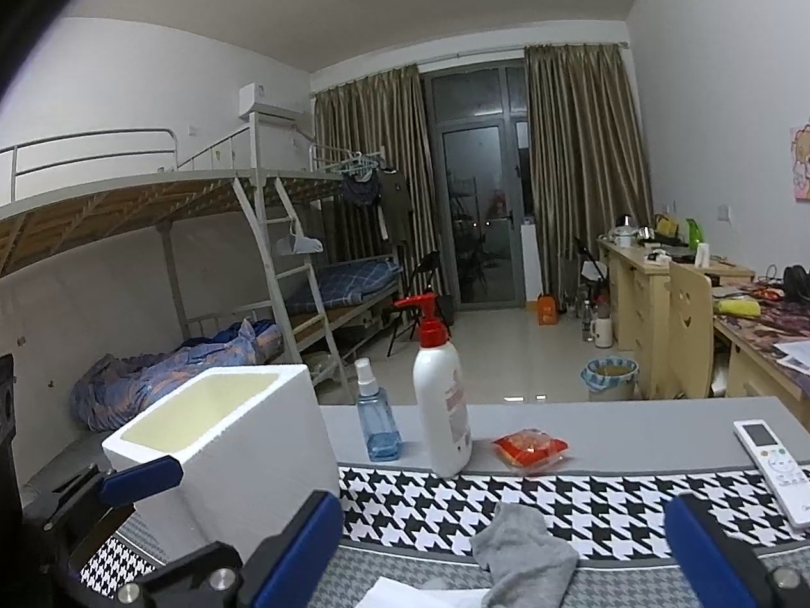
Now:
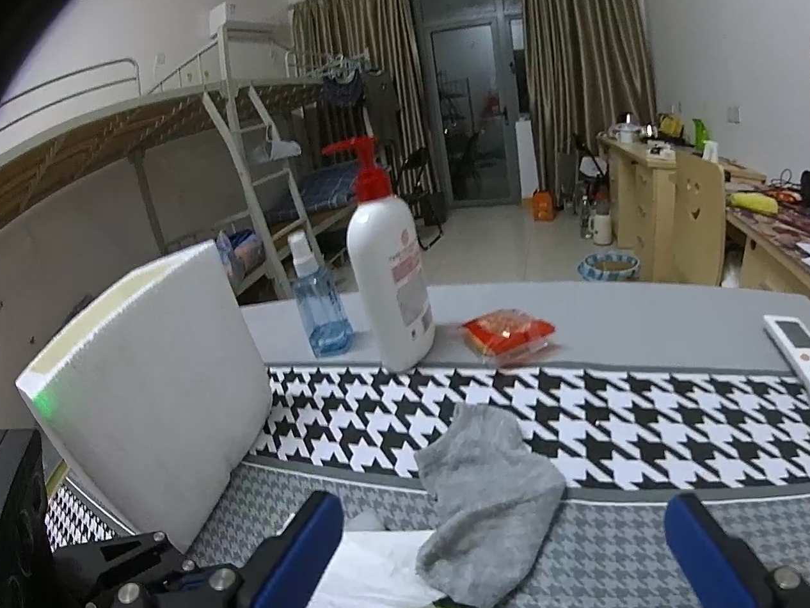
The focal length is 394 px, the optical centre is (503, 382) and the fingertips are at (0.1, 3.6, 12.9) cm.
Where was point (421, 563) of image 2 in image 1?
[486, 605]
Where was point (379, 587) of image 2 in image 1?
out of view
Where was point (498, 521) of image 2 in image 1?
[534, 580]
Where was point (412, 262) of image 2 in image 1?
[460, 393]
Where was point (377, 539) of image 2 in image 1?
[447, 595]
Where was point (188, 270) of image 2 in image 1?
[290, 386]
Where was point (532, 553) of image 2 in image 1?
[557, 601]
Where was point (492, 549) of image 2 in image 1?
[531, 598]
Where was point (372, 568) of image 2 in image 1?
out of view
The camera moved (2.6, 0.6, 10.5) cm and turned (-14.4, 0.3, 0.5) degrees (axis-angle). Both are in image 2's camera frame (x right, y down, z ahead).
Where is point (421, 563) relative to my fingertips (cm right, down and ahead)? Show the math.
In image 1: (486, 605)
Lens distortion: too large to triangulate
Depth ≈ 17.2 cm
Right of the camera ≈ -3.9 cm
Down from the camera ≈ 8.7 cm
Offset = (right, down, depth) - fingertips = (-3.9, 8.7, 17.2) - (0.1, 3.6, 12.9) = (-4.0, 5.1, 4.3) cm
Between the fingers? no
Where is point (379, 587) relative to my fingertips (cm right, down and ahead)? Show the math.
In image 1: out of view, so can't triangulate
Depth ≈ 16.1 cm
Right of the camera ≈ -5.9 cm
Down from the camera ≈ 9.6 cm
Offset = (right, down, depth) - fingertips = (-5.9, 9.6, 16.1) - (0.1, 3.6, 12.9) = (-6.0, 6.0, 3.2) cm
Between the fingers? no
